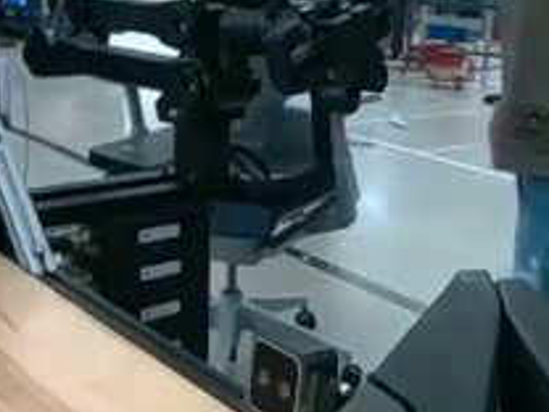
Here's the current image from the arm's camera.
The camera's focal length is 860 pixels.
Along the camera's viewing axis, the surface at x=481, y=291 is 96 millimeters out.
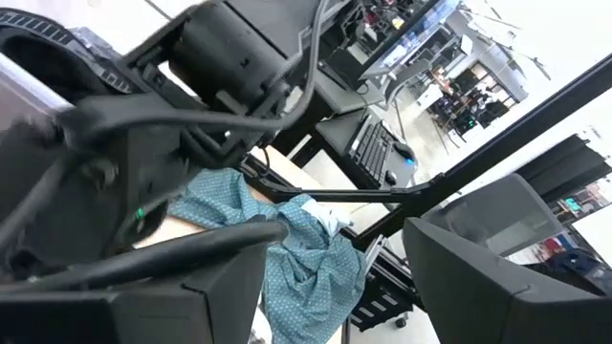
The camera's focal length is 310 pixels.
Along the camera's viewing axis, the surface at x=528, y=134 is 534 millimeters out.
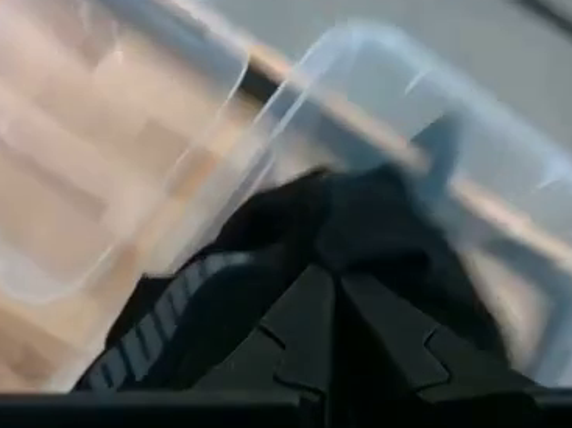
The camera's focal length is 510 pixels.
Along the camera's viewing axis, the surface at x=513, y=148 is 263 millimeters out.
